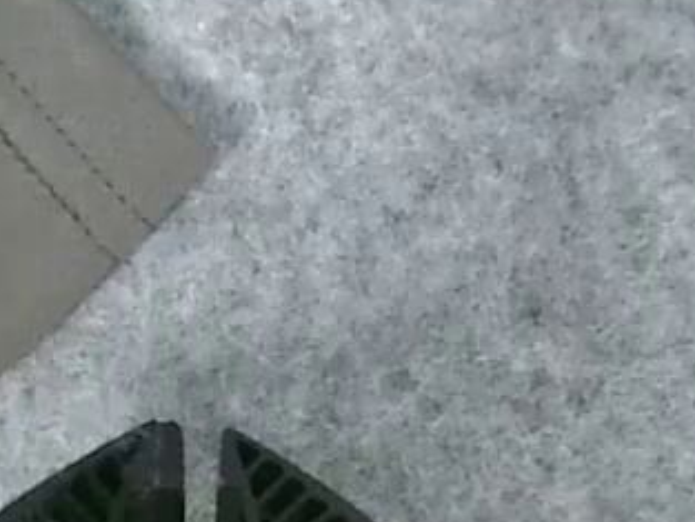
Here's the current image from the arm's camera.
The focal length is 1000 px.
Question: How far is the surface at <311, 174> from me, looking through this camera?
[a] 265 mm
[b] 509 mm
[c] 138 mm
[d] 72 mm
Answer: [c] 138 mm

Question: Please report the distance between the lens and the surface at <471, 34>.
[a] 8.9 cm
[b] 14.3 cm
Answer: [b] 14.3 cm

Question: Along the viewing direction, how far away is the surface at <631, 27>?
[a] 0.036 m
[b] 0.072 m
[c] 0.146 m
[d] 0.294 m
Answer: [c] 0.146 m

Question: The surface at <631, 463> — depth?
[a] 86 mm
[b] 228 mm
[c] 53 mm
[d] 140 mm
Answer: [d] 140 mm

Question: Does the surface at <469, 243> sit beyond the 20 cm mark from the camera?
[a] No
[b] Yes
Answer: [a] No

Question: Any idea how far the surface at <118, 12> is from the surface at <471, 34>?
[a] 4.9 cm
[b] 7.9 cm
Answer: [a] 4.9 cm

